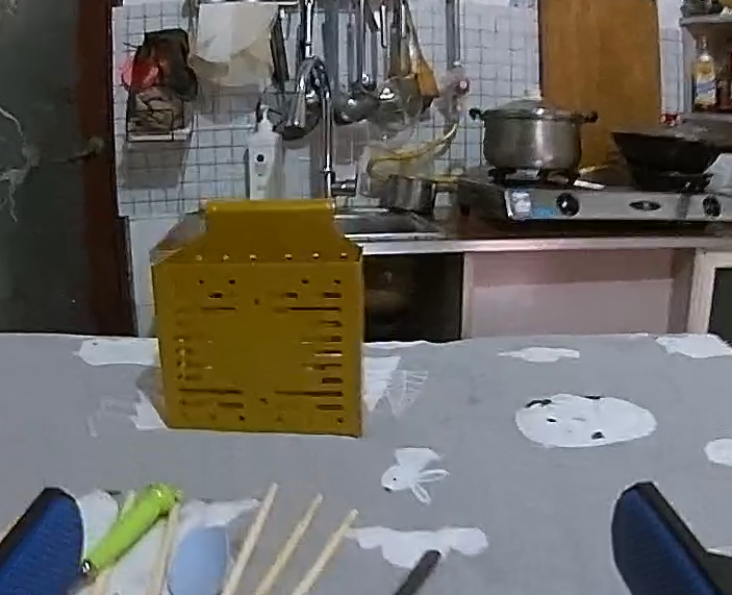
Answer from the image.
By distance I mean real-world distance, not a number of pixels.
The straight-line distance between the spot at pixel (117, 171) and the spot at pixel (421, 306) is 0.92 m.
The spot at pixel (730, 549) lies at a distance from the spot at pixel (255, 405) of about 0.34 m.
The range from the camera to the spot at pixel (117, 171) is 1.65 m.
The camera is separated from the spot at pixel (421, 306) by 1.41 m.
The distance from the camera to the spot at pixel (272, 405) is 0.46 m.
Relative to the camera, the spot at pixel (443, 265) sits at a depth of 1.32 m.
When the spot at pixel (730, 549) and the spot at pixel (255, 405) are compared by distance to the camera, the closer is the spot at pixel (730, 549).
